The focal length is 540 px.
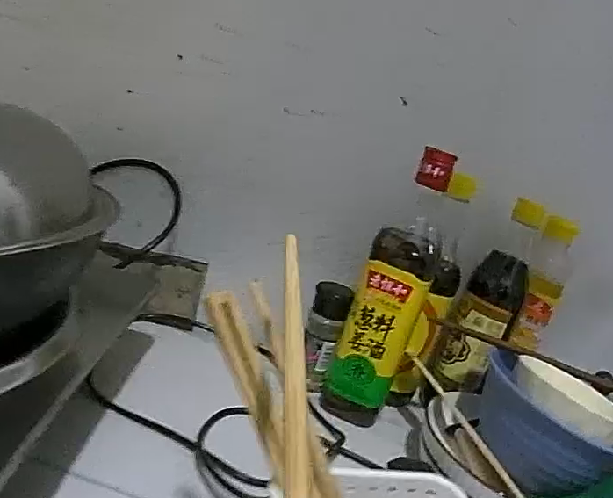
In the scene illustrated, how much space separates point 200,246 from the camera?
22.79 inches

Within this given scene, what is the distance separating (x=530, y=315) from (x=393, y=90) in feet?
0.898

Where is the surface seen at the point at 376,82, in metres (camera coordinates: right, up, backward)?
(0.071, 0.176, -0.538)

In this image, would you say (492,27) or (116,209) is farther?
(492,27)

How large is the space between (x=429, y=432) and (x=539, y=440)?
92 millimetres

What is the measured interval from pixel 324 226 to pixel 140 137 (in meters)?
0.216

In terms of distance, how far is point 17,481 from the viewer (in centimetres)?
29.9

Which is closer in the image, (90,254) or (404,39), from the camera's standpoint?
(90,254)

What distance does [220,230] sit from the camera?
0.576m

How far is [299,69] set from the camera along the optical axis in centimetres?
53.5

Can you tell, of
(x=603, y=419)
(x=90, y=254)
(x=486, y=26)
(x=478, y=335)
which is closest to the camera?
(x=90, y=254)

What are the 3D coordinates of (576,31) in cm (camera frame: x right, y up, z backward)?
(29.0, 26.2, -51.4)

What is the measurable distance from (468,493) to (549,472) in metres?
0.071

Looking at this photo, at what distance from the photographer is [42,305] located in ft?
0.972

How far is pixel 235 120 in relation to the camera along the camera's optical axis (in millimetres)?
547

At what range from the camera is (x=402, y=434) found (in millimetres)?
497

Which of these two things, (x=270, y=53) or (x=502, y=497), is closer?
(x=502, y=497)

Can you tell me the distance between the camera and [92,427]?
379 mm

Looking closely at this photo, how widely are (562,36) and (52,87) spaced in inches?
21.43

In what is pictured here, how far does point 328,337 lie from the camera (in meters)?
0.510

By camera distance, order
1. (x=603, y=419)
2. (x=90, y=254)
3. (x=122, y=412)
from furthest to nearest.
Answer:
1. (x=122, y=412)
2. (x=603, y=419)
3. (x=90, y=254)

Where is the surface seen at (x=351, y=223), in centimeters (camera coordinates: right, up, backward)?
(4.8, 2.8, -57.5)

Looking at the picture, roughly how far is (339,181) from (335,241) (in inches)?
2.56
